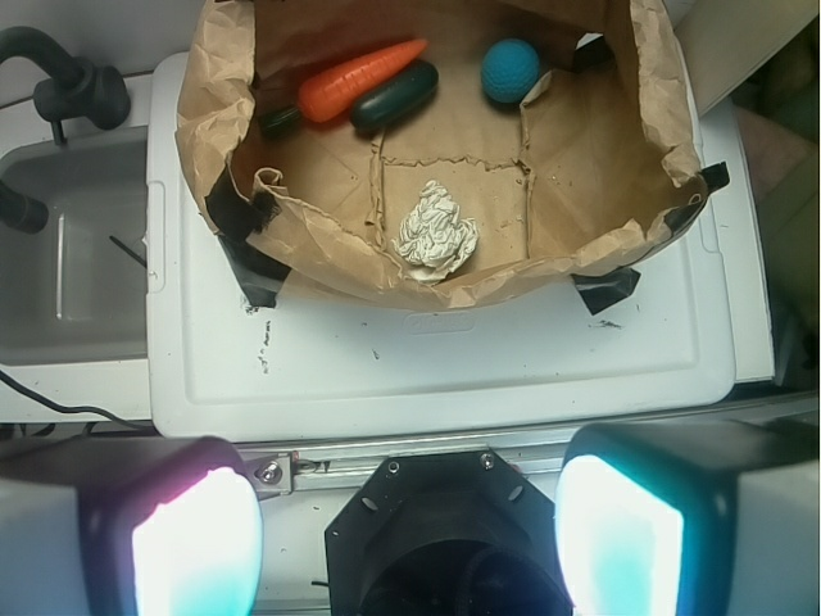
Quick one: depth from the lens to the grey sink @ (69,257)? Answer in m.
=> 0.361 metres.
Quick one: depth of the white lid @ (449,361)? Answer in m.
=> 0.286 metres.
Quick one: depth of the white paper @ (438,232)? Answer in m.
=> 0.262 metres.
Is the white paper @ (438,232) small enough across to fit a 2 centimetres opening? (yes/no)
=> No.
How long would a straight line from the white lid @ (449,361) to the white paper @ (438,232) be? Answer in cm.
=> 8.6 centimetres.
